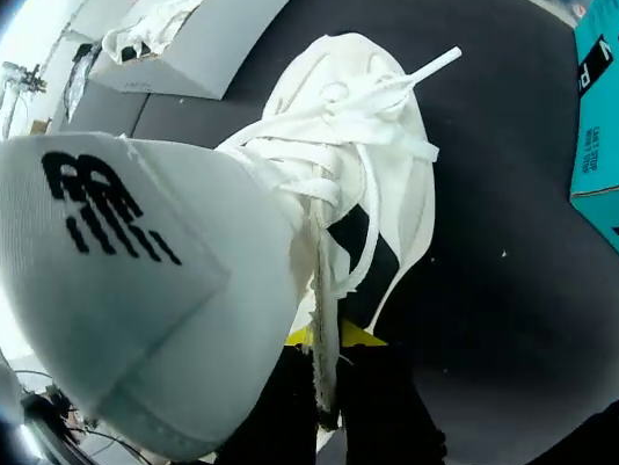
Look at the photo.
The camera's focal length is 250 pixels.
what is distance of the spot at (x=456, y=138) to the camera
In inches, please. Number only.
6.2
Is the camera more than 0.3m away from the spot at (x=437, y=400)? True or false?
False.
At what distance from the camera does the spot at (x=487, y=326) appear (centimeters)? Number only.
14.7
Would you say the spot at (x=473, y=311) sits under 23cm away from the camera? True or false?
True.
